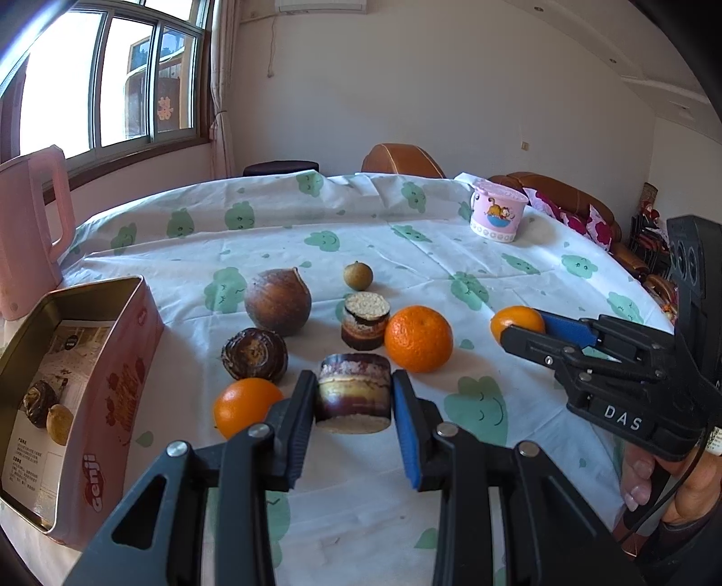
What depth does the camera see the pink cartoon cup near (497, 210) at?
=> 37.9cm
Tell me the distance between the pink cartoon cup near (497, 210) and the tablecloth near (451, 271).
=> 18.6cm
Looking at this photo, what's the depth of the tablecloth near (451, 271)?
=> 29.6cm
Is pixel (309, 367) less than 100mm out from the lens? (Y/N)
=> N
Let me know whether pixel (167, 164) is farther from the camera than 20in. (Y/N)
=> Y
